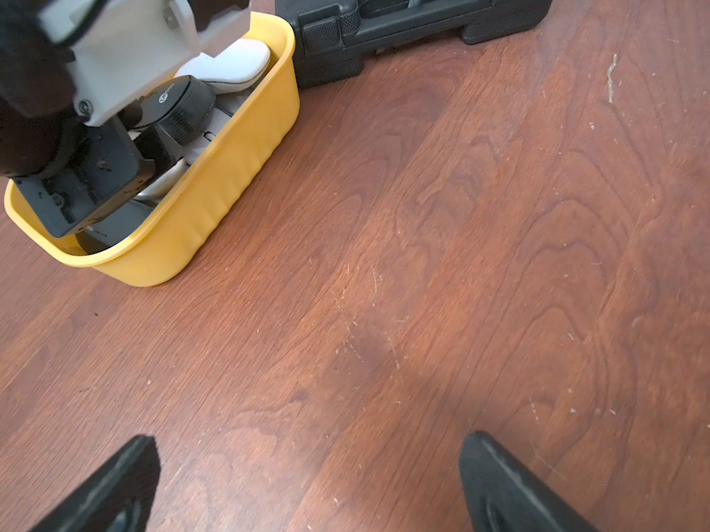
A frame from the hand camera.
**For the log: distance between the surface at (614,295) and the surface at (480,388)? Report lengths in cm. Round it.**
9 cm

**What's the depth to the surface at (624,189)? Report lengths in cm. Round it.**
24 cm

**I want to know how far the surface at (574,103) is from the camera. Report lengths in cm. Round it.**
28 cm

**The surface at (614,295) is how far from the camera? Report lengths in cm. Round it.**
22 cm

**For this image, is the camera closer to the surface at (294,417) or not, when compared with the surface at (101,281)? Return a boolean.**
True

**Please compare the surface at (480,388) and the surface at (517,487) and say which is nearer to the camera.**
The surface at (517,487)

